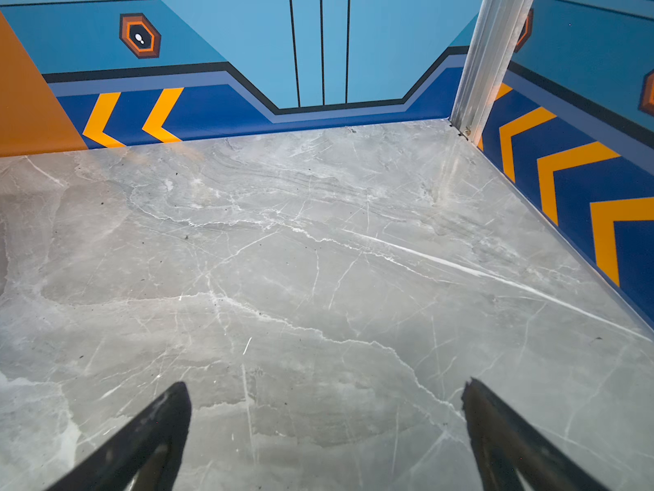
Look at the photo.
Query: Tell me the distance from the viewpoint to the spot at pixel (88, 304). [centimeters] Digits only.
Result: 22
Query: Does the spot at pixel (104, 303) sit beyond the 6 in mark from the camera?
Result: Yes.
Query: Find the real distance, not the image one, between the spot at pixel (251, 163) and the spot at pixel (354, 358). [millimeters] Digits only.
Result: 251
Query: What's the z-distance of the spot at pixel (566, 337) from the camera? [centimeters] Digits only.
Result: 19
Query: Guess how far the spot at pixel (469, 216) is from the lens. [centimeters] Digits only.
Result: 27
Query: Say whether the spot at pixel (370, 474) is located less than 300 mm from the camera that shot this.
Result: Yes.
